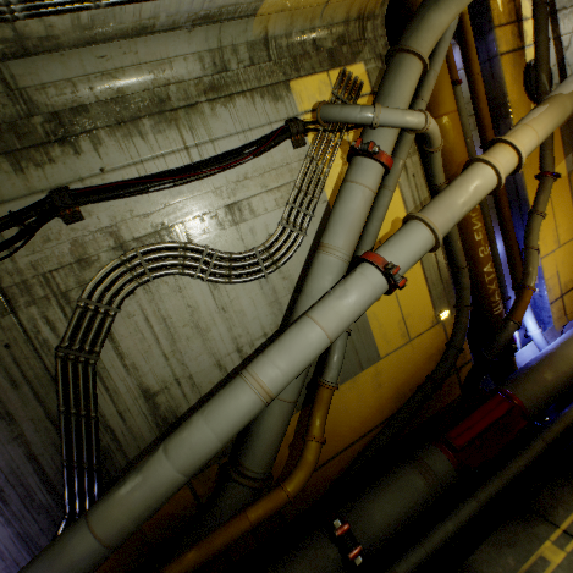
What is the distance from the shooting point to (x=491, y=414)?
19.7 ft

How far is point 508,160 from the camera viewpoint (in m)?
5.46

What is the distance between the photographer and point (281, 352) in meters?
4.51

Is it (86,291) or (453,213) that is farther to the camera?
(453,213)

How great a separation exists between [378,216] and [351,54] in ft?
8.03

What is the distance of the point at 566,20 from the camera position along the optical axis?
7318mm

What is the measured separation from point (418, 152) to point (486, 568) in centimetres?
629

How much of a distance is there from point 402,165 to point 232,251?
9.35ft

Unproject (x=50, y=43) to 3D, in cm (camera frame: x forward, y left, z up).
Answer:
(383, 223, 232)

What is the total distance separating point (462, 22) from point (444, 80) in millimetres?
1423

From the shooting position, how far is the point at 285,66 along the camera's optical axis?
17.4 feet

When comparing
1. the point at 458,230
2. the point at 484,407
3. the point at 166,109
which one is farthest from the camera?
the point at 458,230

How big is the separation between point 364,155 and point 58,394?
4.74 meters

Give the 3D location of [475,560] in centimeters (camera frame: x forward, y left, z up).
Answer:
(494, -244, -350)

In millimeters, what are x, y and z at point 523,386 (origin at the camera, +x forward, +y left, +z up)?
(6343, -3988, -1679)

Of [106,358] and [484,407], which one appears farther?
[484,407]

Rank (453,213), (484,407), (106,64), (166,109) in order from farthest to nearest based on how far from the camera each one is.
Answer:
(484,407), (453,213), (166,109), (106,64)

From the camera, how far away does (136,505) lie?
4.03 meters

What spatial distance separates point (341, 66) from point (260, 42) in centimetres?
127

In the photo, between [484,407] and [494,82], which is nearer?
[484,407]

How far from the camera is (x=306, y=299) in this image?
16.9ft

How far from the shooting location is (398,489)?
18.0ft

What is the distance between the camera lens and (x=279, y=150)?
5.42m
